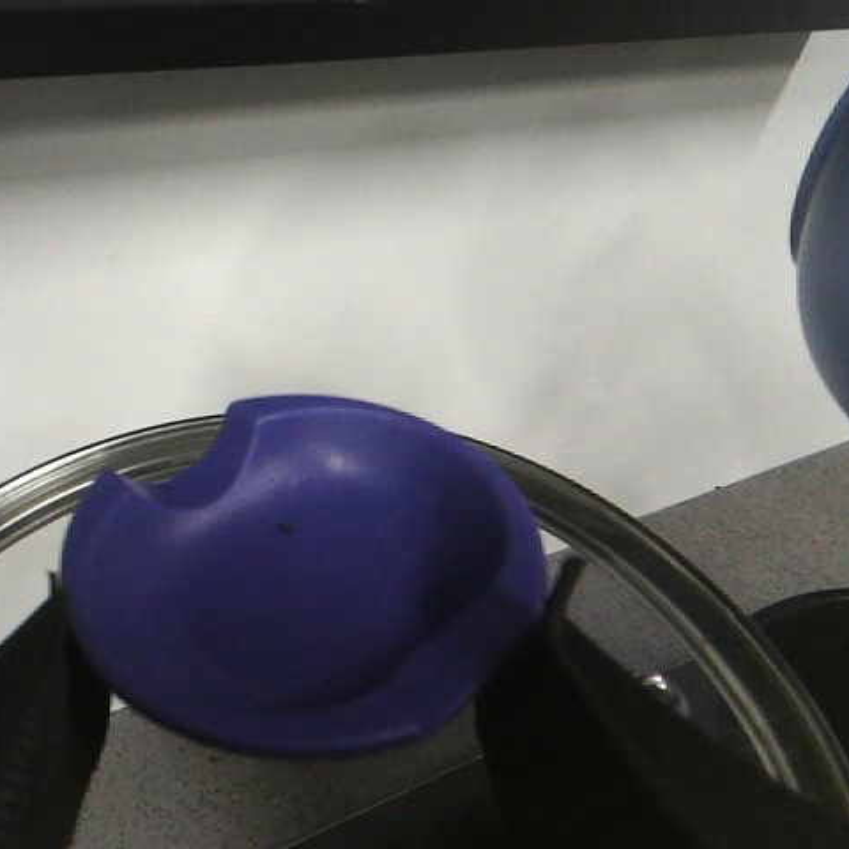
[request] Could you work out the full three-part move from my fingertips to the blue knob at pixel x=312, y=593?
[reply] right 0.1 inches / up 0.3 inches / back 0.0 inches
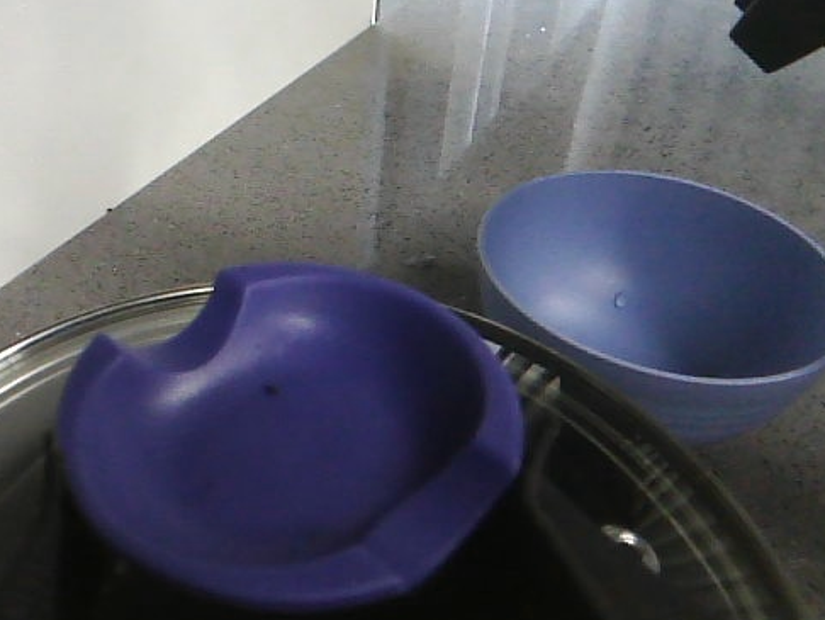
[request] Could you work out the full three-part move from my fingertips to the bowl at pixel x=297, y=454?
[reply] right 0.1 inches / up 0.3 inches / back 0.0 inches
